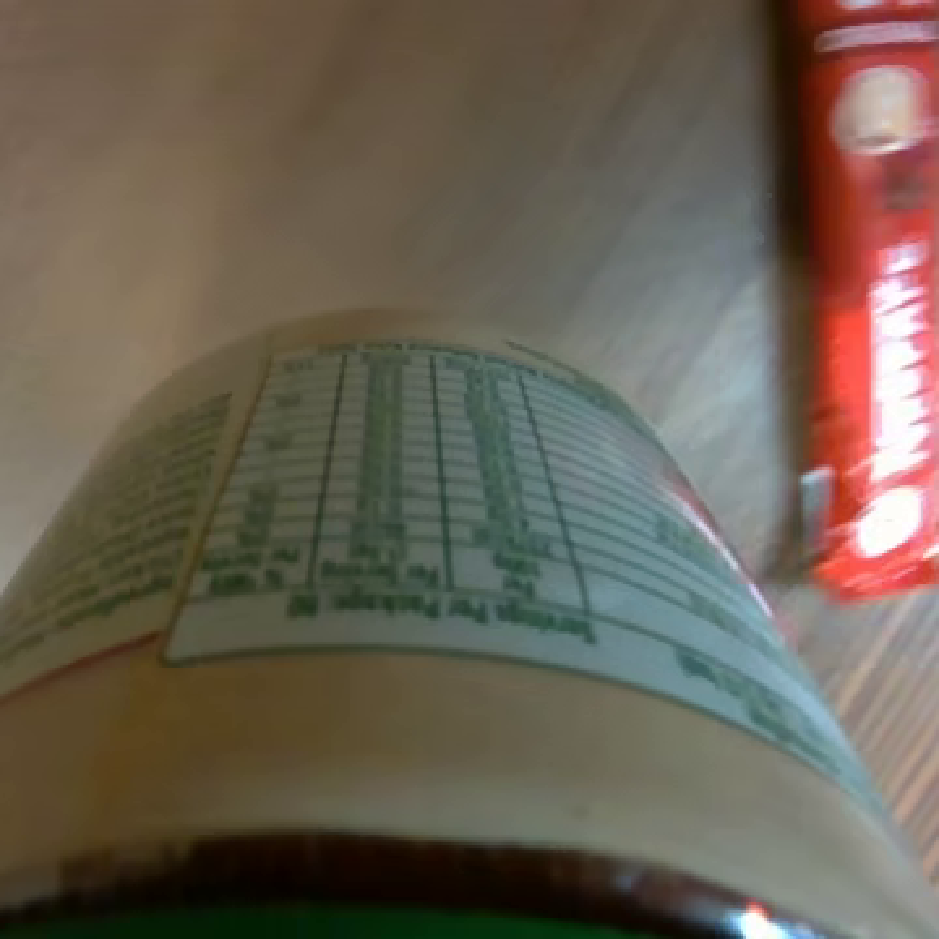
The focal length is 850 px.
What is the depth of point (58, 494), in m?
0.166
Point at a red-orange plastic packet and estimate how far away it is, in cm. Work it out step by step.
Position in the image: (869, 56)
Edges: (816, 300), (938, 295)
Span in pixels = √((938 - 816)² + (300 - 295)²) = 122 px
Actual span ≈ 2.5 cm
Distance = focal length × actual span / span in pixels = 850 × 2.5 / 122 = 17.4 cm
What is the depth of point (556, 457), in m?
0.072
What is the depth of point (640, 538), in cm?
6.7
